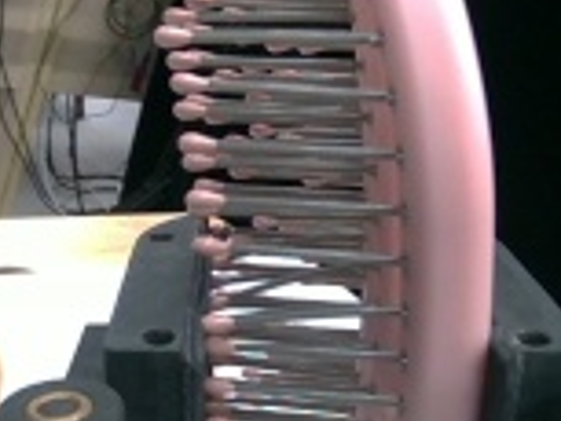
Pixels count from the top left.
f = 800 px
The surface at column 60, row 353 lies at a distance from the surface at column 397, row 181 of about 378 mm.
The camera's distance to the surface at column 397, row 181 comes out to 86 mm.
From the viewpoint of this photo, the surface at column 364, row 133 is 89 mm away.
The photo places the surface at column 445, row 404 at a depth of 83 mm.
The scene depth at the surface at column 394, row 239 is 86 mm.
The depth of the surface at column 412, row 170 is 83 mm.
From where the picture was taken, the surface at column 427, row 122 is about 82 mm away.
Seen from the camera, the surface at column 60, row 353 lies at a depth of 429 mm.
